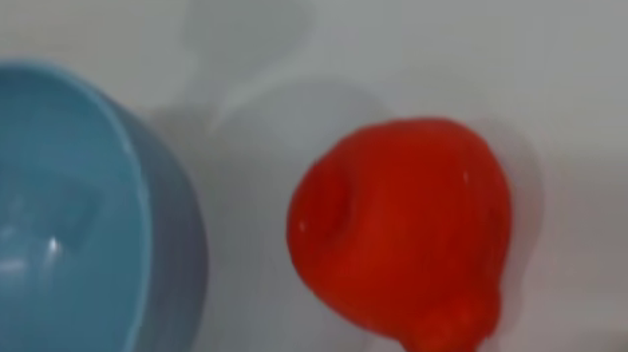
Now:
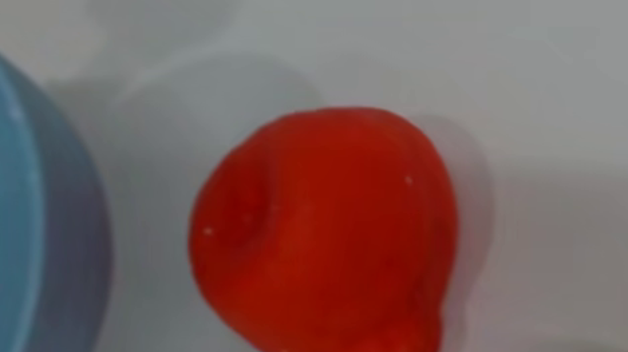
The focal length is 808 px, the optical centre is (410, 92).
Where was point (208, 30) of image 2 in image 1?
[290, 52]
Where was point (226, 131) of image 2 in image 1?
[312, 140]
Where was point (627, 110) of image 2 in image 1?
out of view
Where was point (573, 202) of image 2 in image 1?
[611, 189]
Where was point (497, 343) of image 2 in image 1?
[550, 312]
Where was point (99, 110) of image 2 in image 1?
[204, 127]
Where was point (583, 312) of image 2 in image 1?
[622, 283]
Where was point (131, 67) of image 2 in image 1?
[228, 88]
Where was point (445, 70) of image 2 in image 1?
[495, 78]
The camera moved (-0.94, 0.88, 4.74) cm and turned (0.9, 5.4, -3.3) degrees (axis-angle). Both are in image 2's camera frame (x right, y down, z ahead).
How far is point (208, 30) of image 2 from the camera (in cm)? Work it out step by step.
Match in image 1: (290, 52)
Lens distortion: small
Without the rotation = (290, 52) rotated by (-0.9, -5.4, 3.3) degrees = (213, 55)
Parallax in y = 55 - 30 = 25 px
Pixels from centre = 55 - 92 = -37 px
Depth = (focal length · move down - pixels from centre · move ahead) / parallax = (808 · 0.88 - (-37) · 4.74) / 25 = (711.04 - (-175.38)) / 25 = 886.42 / 25 = 35.5 cm
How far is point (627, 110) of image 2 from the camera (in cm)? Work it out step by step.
Match in image 1: out of view, so can't triangulate
Depth ≈ 28.0 cm
